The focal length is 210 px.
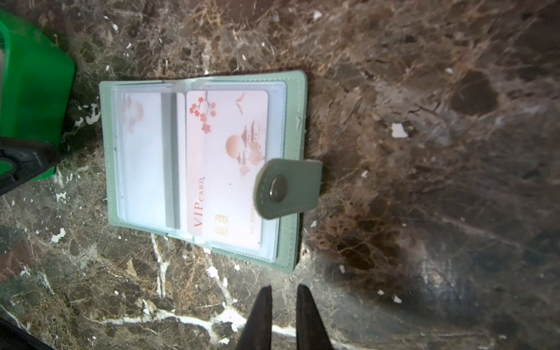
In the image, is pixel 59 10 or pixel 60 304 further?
pixel 60 304

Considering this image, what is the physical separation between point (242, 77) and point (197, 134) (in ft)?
0.142

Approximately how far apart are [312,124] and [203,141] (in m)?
0.067

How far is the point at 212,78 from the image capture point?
12.8cm

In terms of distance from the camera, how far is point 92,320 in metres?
0.219

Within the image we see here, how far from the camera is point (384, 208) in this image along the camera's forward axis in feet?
0.346

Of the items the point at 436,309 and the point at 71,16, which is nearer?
the point at 436,309

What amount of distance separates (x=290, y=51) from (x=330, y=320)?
0.472 ft

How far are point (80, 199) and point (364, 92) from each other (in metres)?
0.260

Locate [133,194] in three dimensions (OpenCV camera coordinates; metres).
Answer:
(-0.109, 0.013, 0.158)

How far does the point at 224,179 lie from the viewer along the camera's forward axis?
13.0cm

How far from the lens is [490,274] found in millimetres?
92

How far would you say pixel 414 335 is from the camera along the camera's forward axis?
0.106 metres

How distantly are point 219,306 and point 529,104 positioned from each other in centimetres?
19.5

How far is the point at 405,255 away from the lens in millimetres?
104

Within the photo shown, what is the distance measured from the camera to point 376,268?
0.110 metres

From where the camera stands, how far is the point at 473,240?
0.305 feet

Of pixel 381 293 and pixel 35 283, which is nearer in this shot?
pixel 381 293

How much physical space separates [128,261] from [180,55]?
16.5cm

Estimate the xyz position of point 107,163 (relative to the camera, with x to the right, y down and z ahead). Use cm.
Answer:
(-13.6, -0.8, 16.8)

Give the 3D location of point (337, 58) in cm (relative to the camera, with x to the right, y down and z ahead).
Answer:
(2.9, -5.5, 10.7)

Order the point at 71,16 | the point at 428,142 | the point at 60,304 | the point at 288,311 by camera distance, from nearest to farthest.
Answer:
the point at 428,142 → the point at 288,311 → the point at 71,16 → the point at 60,304

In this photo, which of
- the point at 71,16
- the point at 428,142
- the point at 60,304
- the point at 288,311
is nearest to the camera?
the point at 428,142
